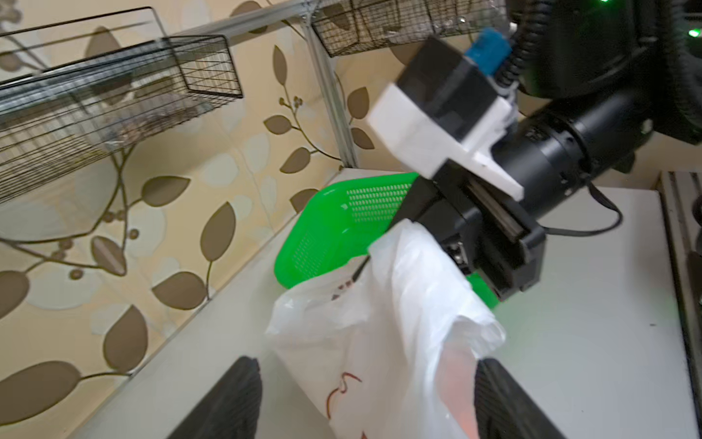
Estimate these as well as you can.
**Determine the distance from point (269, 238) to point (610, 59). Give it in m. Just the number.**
0.724

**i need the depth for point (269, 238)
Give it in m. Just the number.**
0.793

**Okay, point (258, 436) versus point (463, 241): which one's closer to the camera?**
point (463, 241)

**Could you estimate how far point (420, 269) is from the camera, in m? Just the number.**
0.167

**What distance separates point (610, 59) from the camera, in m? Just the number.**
0.162

